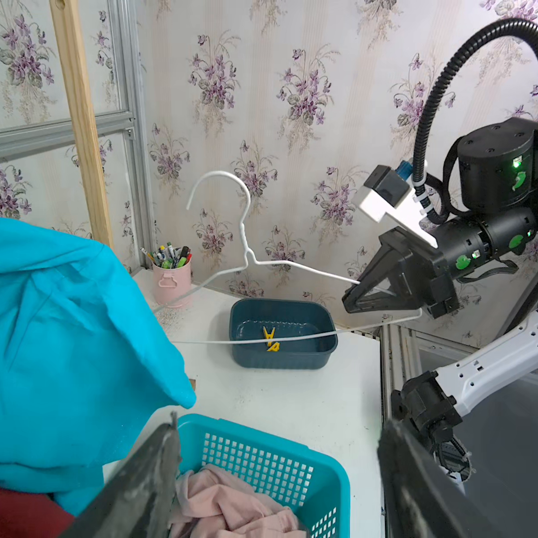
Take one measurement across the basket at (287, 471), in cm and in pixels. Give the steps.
Real span ~ 25.5 cm
Opposite edges: (177, 425), (349, 512)
Span in pixels = sqrt((349 - 177)**2 + (512 - 425)**2) = 193 px
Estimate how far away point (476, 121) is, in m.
0.59
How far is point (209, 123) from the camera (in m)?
0.73
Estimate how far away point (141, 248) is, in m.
0.92
